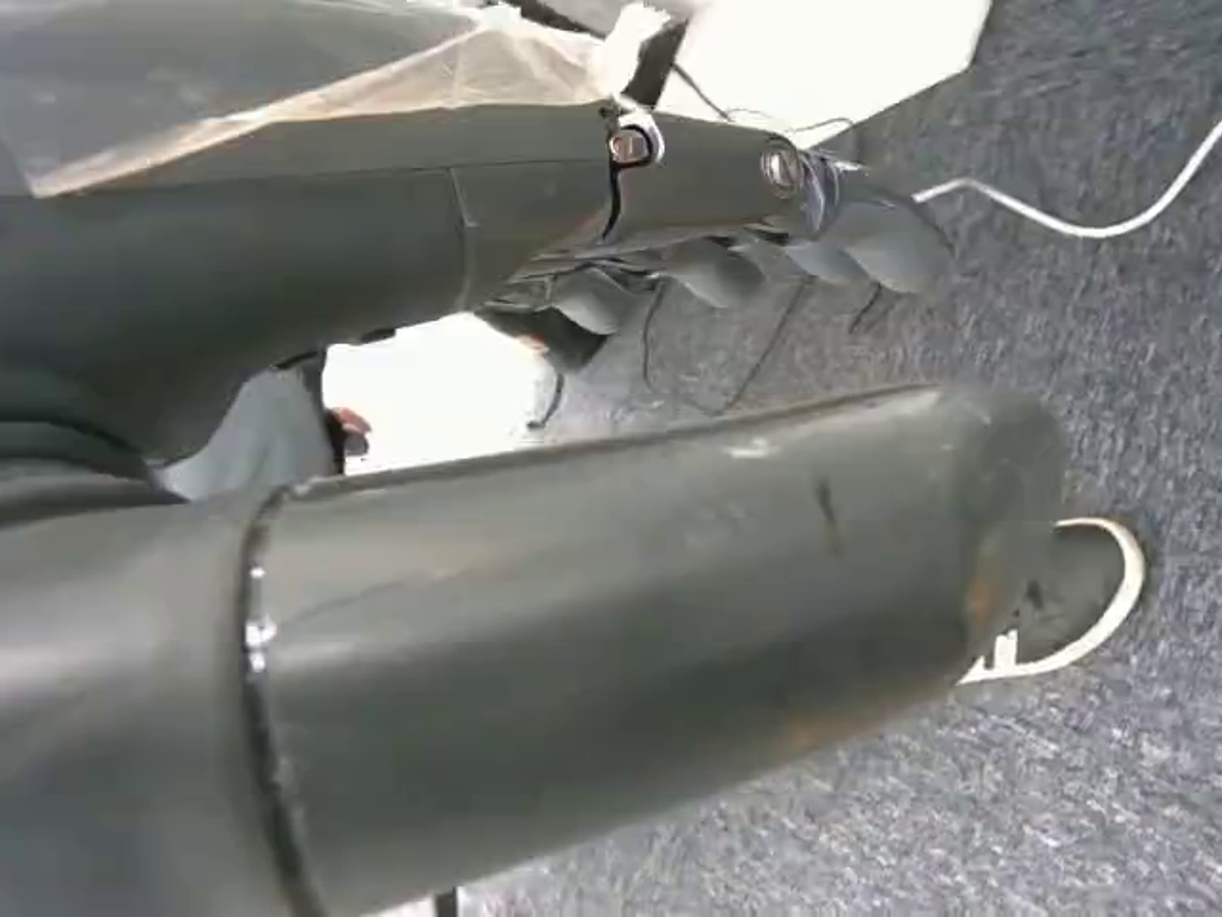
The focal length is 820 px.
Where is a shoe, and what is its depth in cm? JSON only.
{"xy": [1074, 606], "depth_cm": 56.1}
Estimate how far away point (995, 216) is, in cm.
75.7
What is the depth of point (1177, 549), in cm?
55.0
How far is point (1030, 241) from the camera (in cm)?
71.8
